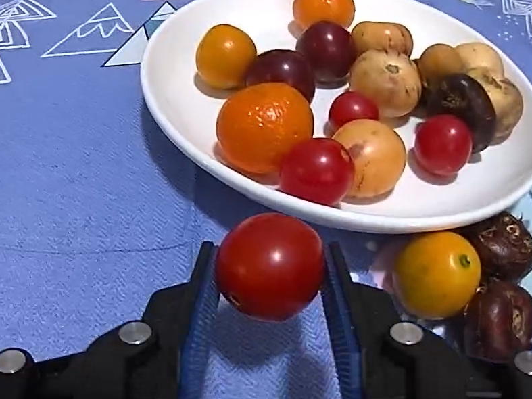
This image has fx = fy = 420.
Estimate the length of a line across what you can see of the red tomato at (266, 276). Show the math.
Real size ≈ 2.9 cm
Endpoints: (256, 317), (283, 215)
Apparent size = √((283 − 256)² + (317 − 215)²) = 106 px
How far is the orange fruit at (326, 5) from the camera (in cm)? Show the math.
Real size ≈ 4.6 cm
Endpoints: (292, 6), (354, 5)
Apparent size = √((354 − 292)² + (6 − 5)²) = 62 px
Depth = focal length × real size ÷ apparent size = 420 × 4.6 ÷ 62 = 31.2 cm
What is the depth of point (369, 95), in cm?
22.9
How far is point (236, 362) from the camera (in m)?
0.15
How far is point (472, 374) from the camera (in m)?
0.07
